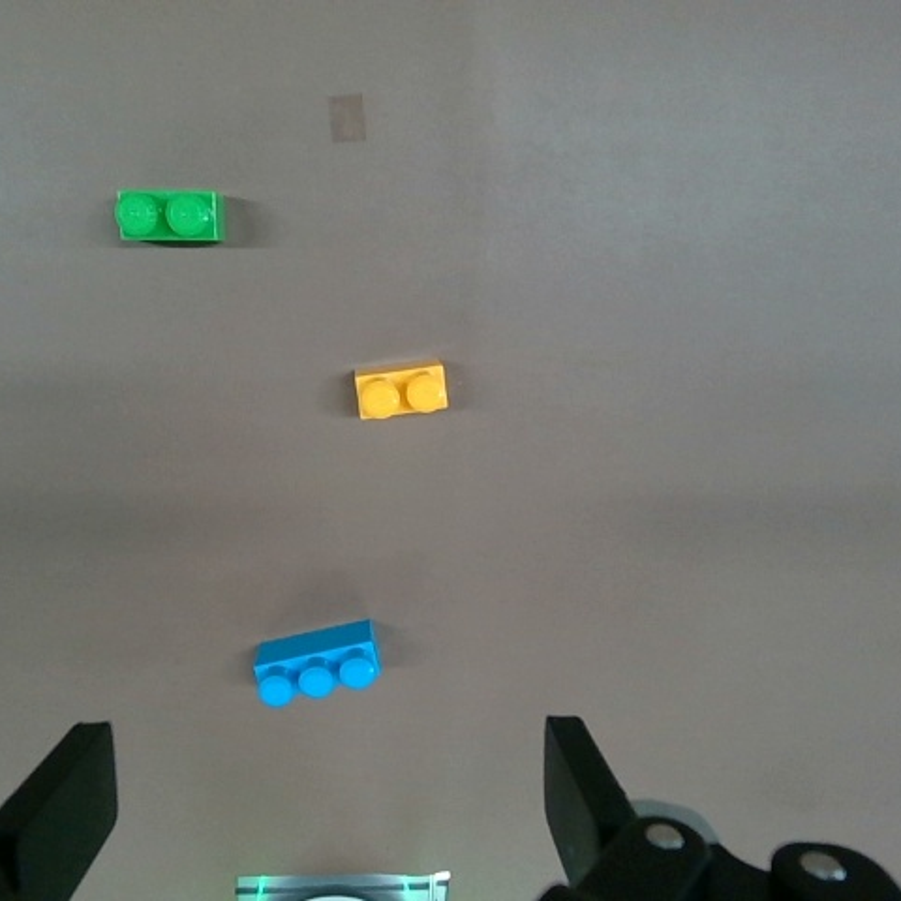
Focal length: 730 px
After a horizontal flip of the image, would the block located at (308, 661) sit on the left side of the green brick located at (151, 214)?
(A) no
(B) yes
=> B
From the camera's view, to catch the block located at (308, 661) before it topples sideways into the green brick located at (151, 214), put the support on its right or left side?
(A) left
(B) right
=> A
Were the photo printed and hung upside down on a wall, which of the green brick located at (151, 214) or the block located at (308, 661) would be seen nearer the ceiling?
(A) the block
(B) the green brick
=> A
If the picture were flipped upside down, would the green brick located at (151, 214) be below the block located at (308, 661)?
(A) no
(B) yes
=> B
